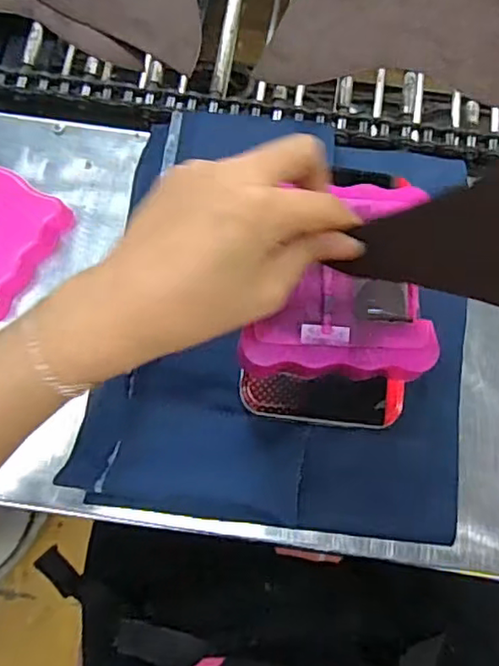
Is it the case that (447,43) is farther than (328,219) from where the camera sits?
Yes

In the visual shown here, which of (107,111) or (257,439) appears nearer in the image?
(257,439)

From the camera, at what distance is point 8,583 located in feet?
3.660

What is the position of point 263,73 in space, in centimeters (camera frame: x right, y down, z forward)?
(1.2, -23.2, 51.8)

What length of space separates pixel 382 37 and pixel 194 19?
0.174m

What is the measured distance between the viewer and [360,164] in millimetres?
475

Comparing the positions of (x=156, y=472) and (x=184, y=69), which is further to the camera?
(x=184, y=69)

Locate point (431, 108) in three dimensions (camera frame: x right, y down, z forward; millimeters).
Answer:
(161, -197, 504)

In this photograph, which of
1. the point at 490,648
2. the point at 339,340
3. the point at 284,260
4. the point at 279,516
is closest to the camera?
the point at 284,260

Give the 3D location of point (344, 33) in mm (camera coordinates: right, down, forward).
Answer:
(87, -273, 520)

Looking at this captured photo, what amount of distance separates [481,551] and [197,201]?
33.1cm

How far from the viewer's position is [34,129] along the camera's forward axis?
502 millimetres

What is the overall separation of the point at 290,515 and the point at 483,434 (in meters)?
0.151

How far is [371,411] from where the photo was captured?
14.08 inches

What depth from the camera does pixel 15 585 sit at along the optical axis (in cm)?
112.1

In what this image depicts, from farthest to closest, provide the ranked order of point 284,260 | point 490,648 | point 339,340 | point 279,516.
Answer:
point 490,648 → point 279,516 → point 339,340 → point 284,260

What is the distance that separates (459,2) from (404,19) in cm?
5.4

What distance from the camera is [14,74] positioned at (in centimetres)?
52.7

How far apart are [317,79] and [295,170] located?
299mm

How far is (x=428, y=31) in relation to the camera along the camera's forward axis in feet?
1.684

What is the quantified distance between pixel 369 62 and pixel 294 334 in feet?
1.048

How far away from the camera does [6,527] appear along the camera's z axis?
3.623 ft

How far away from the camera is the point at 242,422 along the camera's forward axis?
0.447 meters
